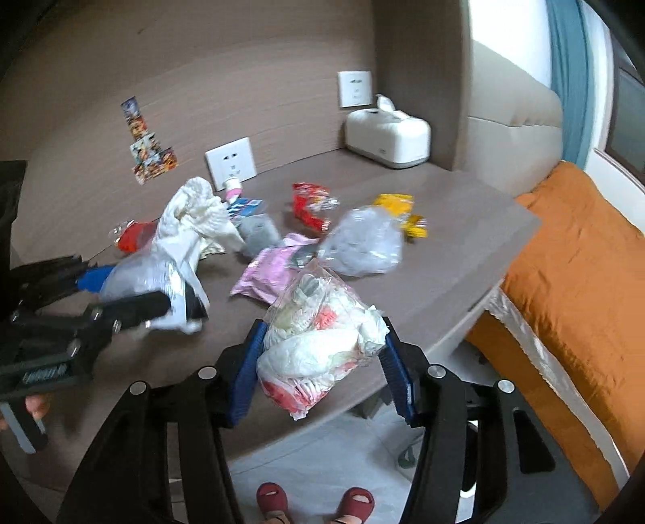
Input: In terms of depth, which comes first from the camera: the pink wrapper at (270, 276) or the yellow wrapper at (399, 209)?
Output: pink wrapper
Input: Distance of the spot at (203, 333) from the lens, in inches? Leave out the unit.
Output: 8.8
Input: Give me the range from the camera to the spot at (313, 212). (Unit: inches) Leave out the unit.
Output: 11.9
Input: Does the desk at (443, 226) sit beyond the 20 inches mark from the camera? Return a boolean.
Output: False
Input: Assess if the red wrapper at (312, 205) is at a larger distance from the camera than the spot at (527, 313). Return a boolean.
Output: False
Input: I want to know how far the grey ball at (258, 235) is from the camera. (Unit: inches) Leave out the unit.
Output: 10.4
